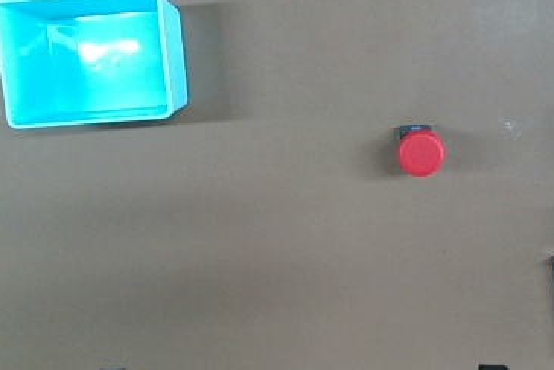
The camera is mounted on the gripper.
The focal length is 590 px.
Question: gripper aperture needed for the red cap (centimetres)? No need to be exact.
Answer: 4 centimetres

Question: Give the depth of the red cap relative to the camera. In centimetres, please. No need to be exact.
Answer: 49 centimetres

